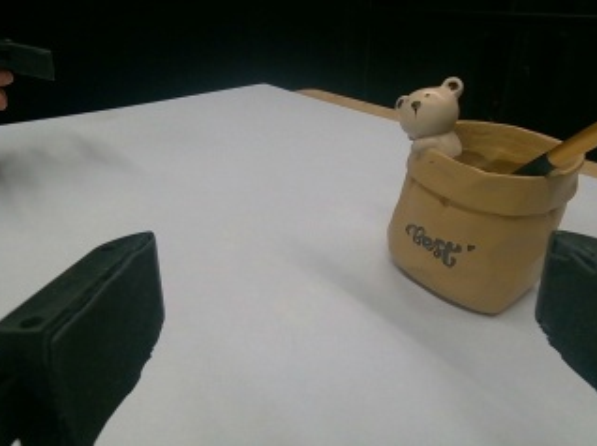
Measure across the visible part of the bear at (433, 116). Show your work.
True size ~ 2.7 cm
Edges: (398, 115), (458, 117)
Size in pixels = sqrt((458 - 398)**2 + (117 - 115)**2) = 60 px
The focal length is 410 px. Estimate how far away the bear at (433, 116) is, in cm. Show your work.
Distance = focal length * true size / size in pixels = 410 * 2.7 / 60 = 18.4 cm
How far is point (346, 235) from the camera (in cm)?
27.2
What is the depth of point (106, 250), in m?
0.080
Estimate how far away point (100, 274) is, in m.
0.070
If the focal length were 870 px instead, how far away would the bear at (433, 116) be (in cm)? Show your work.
Distance = focal length * true size / size in pixels = 870 * 2.7 / 60 = 39.1 cm
